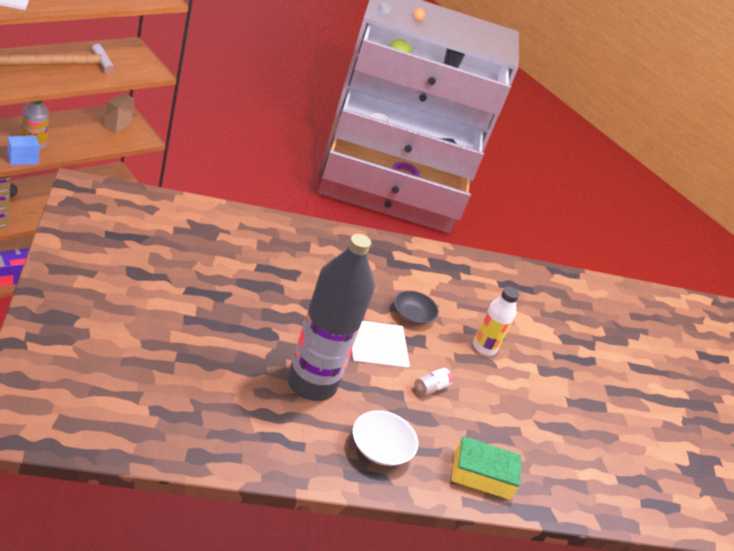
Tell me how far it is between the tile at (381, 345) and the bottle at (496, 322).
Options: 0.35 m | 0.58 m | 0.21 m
0.21 m
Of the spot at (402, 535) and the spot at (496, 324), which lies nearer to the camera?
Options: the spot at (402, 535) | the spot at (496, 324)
the spot at (496, 324)
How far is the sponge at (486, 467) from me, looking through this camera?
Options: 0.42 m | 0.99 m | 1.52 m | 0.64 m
1.52 m
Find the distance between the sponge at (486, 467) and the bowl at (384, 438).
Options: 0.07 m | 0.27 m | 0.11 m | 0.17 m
0.17 m
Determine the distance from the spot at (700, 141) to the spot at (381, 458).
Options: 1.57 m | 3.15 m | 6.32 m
3.15 m
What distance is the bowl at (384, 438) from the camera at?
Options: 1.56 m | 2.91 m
1.56 m
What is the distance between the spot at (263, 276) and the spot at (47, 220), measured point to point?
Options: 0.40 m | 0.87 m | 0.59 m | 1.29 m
0.40 m
